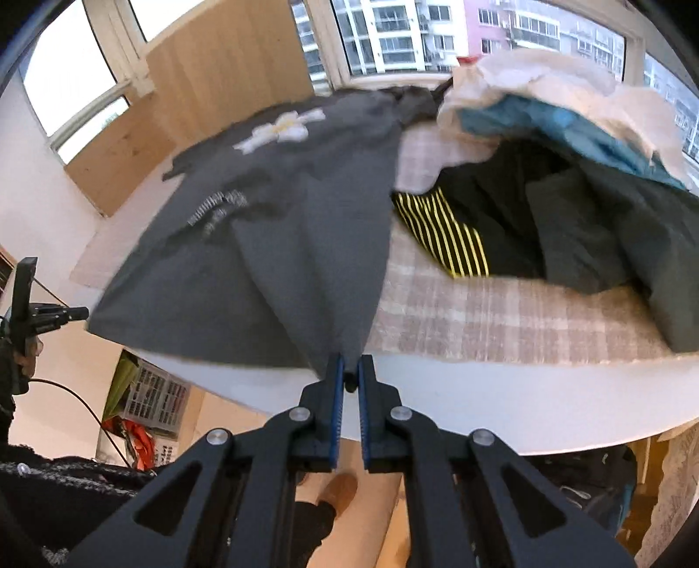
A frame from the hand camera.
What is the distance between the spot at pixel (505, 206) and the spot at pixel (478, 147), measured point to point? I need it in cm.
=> About 16.6 cm, straight-line.
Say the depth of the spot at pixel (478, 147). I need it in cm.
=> It's roughly 32.9 cm from the lens.
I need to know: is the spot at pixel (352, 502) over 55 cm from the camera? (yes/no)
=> yes
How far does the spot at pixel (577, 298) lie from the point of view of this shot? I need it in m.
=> That's 0.186 m.
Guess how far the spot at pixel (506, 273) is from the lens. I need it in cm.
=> The depth is 20.7 cm.
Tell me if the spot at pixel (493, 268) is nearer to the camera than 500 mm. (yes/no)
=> yes
